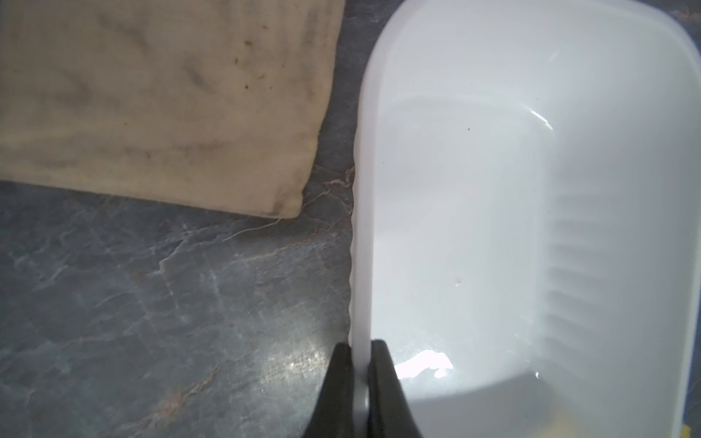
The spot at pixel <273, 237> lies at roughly 136 mm from the camera.
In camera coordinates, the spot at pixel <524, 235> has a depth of 162 mm.
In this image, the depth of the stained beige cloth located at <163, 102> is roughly 113 mm.
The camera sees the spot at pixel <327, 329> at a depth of 149 mm.
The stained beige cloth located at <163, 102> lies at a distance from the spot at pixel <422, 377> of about 199 mm.
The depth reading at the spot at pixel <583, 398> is 144 mm.
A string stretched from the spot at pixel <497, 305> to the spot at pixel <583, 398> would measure 63 mm.
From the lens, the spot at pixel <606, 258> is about 140 mm away.
